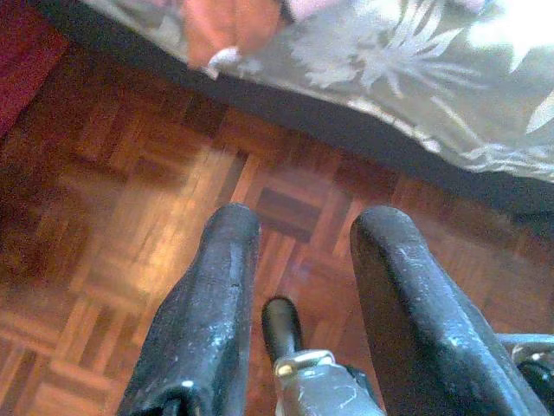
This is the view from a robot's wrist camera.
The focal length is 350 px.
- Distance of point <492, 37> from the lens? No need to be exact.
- 0.27 m.
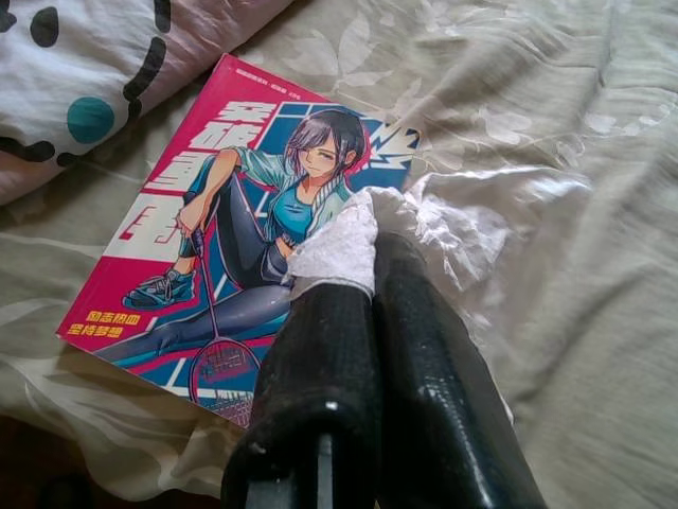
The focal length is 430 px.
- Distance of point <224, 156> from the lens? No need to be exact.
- 0.24 m.
